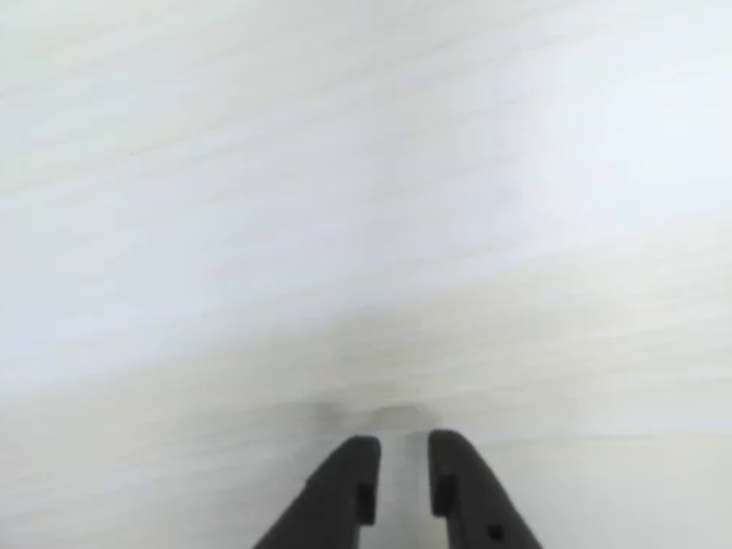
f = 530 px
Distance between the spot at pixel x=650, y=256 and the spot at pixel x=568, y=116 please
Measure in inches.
1.5 in.
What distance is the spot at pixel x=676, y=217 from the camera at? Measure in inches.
5.0 in.
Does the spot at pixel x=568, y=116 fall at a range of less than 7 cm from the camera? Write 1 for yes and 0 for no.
0
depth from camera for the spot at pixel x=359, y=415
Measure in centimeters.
13.1 cm.
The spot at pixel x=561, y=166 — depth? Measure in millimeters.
130 mm.
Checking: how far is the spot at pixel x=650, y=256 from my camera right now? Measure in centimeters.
12.8 cm.
